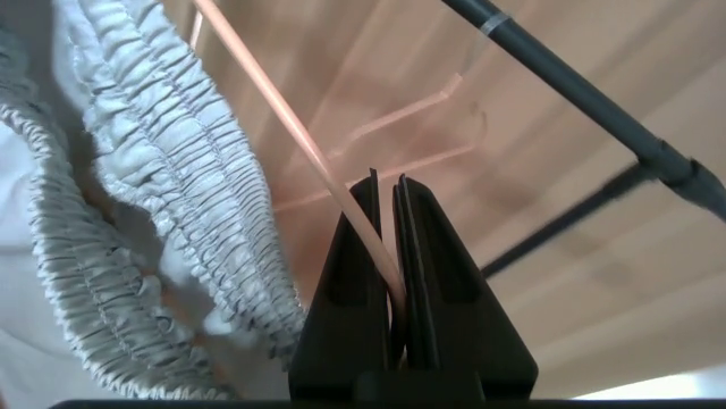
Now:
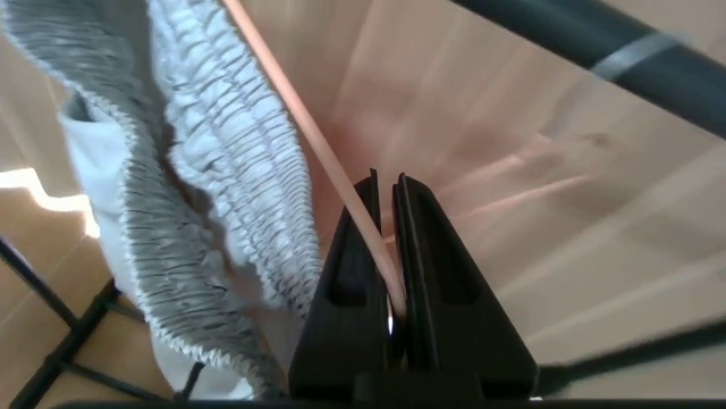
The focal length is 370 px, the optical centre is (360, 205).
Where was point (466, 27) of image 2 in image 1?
[425, 36]
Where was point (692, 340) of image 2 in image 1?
[539, 237]
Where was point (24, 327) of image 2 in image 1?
out of view
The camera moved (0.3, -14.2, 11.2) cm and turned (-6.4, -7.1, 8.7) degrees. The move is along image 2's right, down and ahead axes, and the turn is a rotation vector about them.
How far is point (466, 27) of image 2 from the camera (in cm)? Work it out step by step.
In image 1: (425, 36)
Lens distortion: small
With the camera's turn undone = (425, 36) rotated by (6.4, 7.1, -8.7) degrees = (447, -35)
Shift in y = -35 - 27 = -62 px
Pixels from centre = -35 - 205 = -240 px
Depth = (focal length * move down - pixels from centre * move ahead) / shift = (370 * (-14.2) - (-240) * 11.2) / (-62) = (-5254 - (-2688)) / (-62) = -2566 / (-62) = 41.4 cm
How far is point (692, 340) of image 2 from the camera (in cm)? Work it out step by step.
In image 1: (539, 237)
Lens distortion: small
With the camera's turn undone = (539, 237) rotated by (6.4, 7.1, -8.7) degrees = (599, 163)
Shift in y = 163 - 340 = -177 px
Pixels from centre = 163 - 205 = -42 px
Depth = (focal length * move down - pixels from centre * move ahead) / shift = (370 * (-14.2) - (-42) * 11.2) / (-177) = (-5254 - (-470.4)) / (-177) = -4783.6 / (-177) = 27.0 cm
